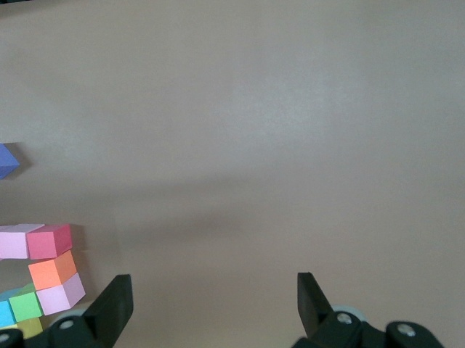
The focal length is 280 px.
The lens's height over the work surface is 627 mm.
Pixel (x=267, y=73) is 0 mm above the work surface.
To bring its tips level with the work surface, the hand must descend 472 mm.
